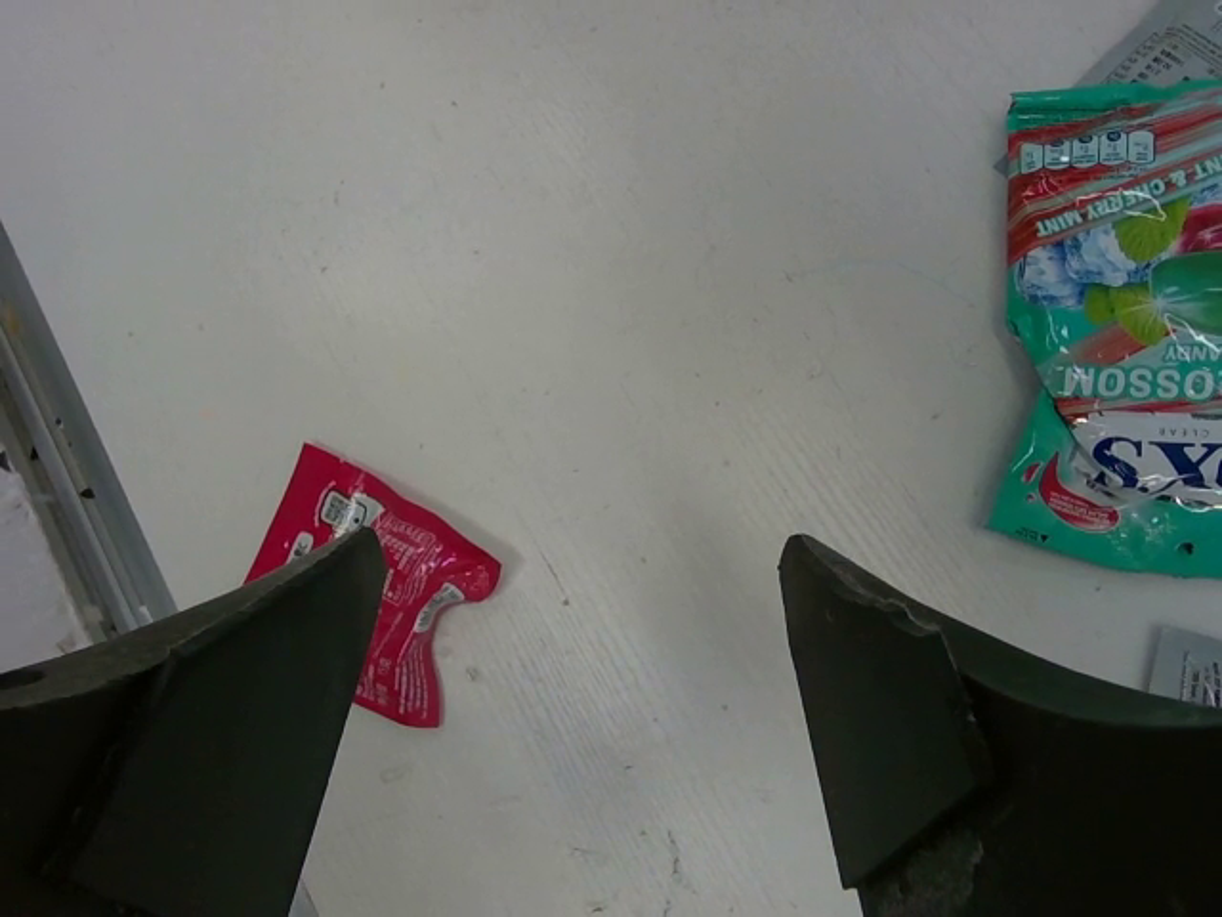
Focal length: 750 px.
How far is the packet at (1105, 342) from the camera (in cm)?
26.5
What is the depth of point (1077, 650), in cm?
26.1
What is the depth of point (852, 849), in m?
0.11
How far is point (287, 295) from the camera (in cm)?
33.6
